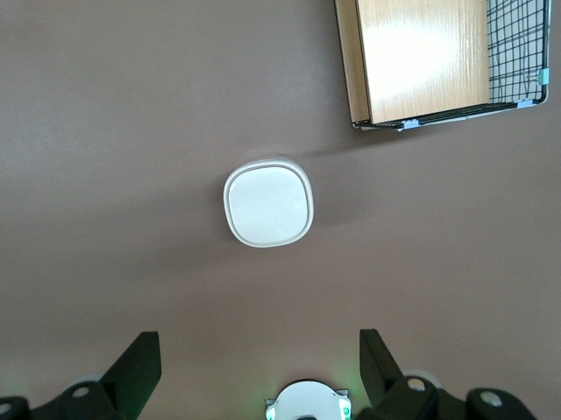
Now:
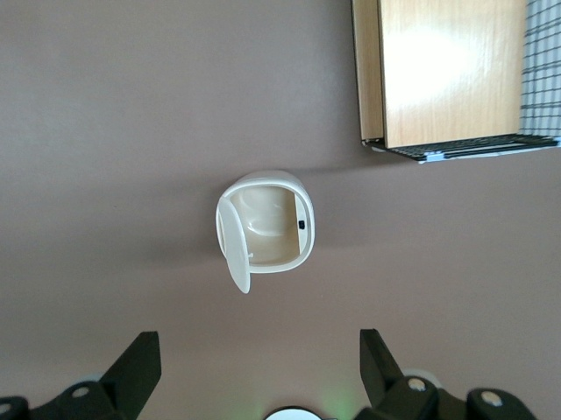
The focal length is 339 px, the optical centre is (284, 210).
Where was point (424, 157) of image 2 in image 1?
[402, 125]
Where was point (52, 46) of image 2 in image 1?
[66, 57]
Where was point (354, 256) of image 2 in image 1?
[353, 232]
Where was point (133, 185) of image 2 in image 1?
[146, 179]
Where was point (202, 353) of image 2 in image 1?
[217, 333]
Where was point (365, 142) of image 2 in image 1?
[355, 124]
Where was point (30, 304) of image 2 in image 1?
[56, 296]
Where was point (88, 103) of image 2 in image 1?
[101, 106]
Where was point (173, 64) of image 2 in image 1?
[176, 65]
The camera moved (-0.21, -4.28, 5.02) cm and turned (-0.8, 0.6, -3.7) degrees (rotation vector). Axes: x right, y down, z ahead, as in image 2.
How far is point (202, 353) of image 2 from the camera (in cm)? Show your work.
Same point in image 1: (217, 333)
Lens distortion: small
Corrected for the turn = (217, 333) rotated by (0.8, -0.6, 3.7) degrees = (206, 323)
Shift in y = 323 − 353 = -30 px
Pixels from centre = 323 − 210 = 113 px
Depth = (focal length × move down − pixels from centre × move ahead) / shift = (339 × (-4.28) − 113 × 5.02) / (-30) = (-1450.92 − 567.26) / (-30) = -2018.18 / (-30) = 67.3 cm
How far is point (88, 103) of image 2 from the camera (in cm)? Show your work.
Same point in image 1: (101, 106)
Lens distortion: small
Corrected for the turn = (101, 106) rotated by (0.8, -0.6, 3.7) degrees = (103, 88)
Shift in x = 103 − 88 = 15 px
Pixels from centre = 103 − 284 = -181 px
Depth = (focal length × move right − pixels from centre × move ahead) / shift = (339 × (-0.21) − (-181) × 5.02) / 15 = (-71.19 − (-908.62)) / 15 = 837.43 / 15 = 55.8 cm
